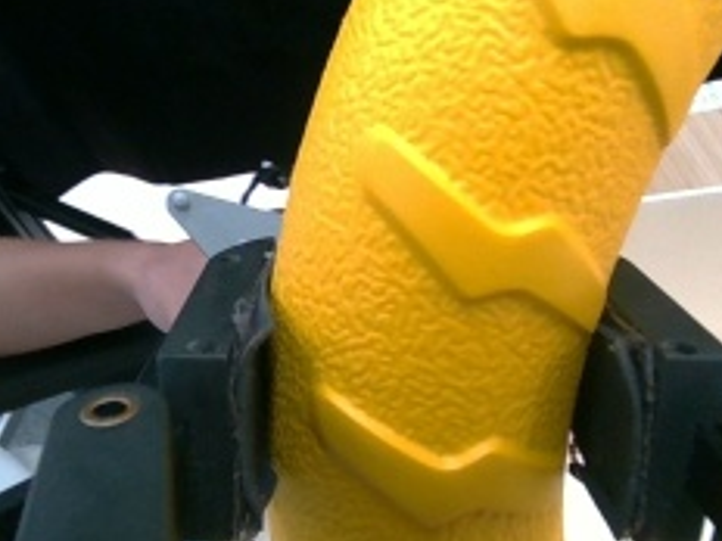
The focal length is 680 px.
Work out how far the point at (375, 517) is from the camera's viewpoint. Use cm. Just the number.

8.1

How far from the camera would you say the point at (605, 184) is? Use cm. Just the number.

6.9

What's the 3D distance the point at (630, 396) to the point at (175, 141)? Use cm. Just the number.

141.1

